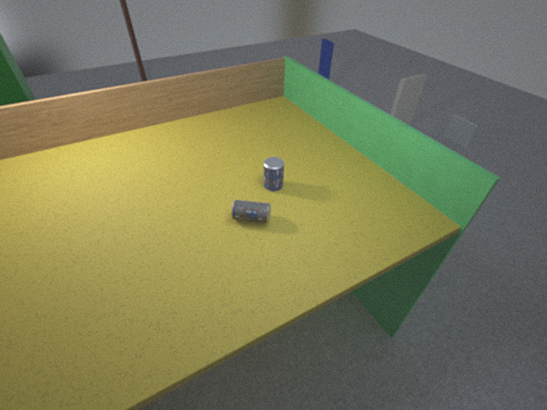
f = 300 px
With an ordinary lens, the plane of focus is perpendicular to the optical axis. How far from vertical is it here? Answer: 43 deg.
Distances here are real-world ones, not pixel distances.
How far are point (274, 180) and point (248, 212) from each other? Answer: 18.2 cm.
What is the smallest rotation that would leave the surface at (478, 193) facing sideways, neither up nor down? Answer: 0 deg.
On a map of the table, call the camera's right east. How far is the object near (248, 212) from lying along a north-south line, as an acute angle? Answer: 83 deg.
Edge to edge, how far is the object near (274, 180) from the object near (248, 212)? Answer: 11.0 cm.
